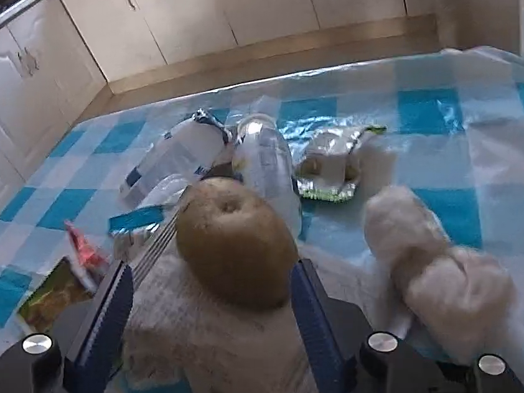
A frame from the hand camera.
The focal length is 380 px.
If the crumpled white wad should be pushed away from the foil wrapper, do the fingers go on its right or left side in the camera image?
left

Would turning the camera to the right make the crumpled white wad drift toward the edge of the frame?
no

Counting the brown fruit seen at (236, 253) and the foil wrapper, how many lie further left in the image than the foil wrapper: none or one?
one

